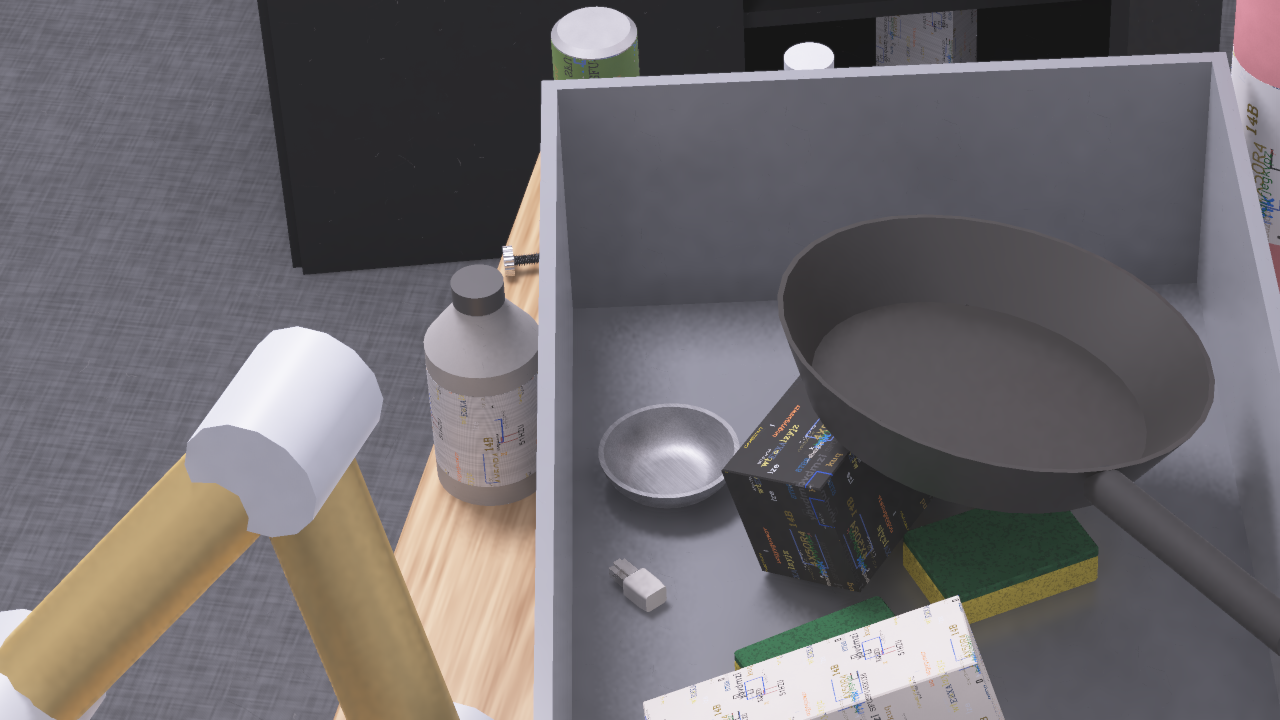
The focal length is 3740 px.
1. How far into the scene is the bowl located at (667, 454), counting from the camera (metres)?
2.18
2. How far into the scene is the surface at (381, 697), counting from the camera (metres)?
1.78
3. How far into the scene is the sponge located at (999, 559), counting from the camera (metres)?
2.07
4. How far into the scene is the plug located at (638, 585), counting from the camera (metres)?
2.09
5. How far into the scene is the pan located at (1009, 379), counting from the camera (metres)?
2.05
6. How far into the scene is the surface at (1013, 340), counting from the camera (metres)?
2.09
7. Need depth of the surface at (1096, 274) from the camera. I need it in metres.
2.09
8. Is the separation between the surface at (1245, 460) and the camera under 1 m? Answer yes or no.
no
